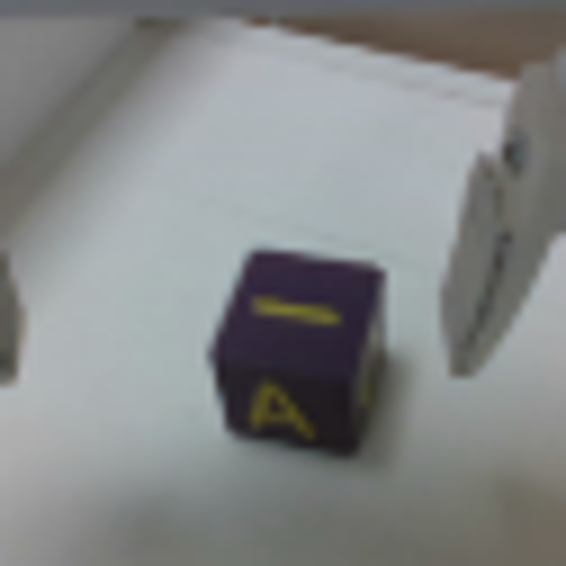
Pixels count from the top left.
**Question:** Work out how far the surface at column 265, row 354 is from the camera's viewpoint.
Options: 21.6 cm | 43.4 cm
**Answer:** 21.6 cm

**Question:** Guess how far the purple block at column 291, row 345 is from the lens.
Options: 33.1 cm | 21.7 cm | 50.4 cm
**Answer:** 21.7 cm

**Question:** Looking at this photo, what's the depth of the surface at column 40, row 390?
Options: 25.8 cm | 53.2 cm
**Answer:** 25.8 cm

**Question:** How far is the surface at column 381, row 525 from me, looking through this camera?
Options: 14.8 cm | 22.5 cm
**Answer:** 22.5 cm

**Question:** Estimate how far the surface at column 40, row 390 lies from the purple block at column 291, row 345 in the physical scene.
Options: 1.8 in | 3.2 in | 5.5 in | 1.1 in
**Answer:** 3.2 in

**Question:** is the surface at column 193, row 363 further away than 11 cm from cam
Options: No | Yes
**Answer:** Yes

